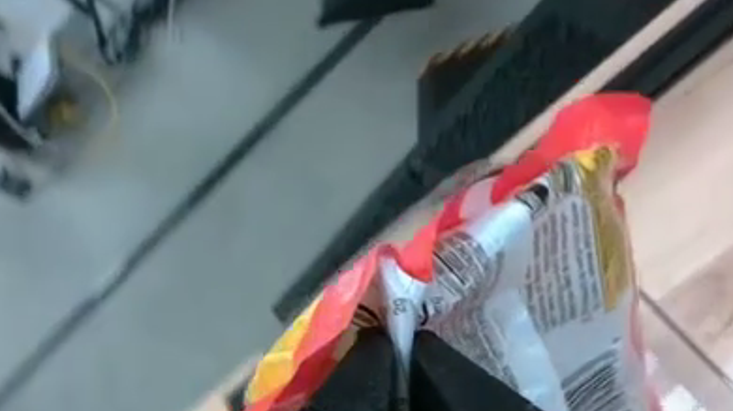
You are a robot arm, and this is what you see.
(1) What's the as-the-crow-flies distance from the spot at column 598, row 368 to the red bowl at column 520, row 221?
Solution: not in frame
(2) Figure out the depth difference between the spot at column 81, row 136 and the closer spot at column 628, row 66
Solution: 2.170 m
(3) i need the depth for the spot at column 645, row 121
Solution: 0.143 m
(4) Estimate how far from the lens the orange-and-white noodle packet at column 545, row 286 is.
Solution: 0.127 m
